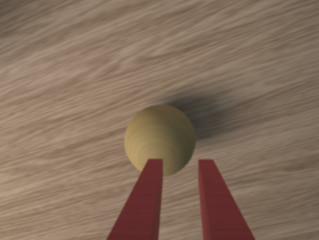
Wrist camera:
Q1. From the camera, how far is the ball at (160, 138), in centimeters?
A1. Roughly 18.0 cm.

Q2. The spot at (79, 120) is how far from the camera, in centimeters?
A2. Roughly 24.0 cm.

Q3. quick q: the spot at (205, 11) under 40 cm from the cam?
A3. Yes.

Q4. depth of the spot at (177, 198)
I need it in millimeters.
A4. Roughly 275 mm.

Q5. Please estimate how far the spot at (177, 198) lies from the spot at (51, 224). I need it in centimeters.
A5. Roughly 15.2 cm.

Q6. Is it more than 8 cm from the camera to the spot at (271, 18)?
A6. Yes.

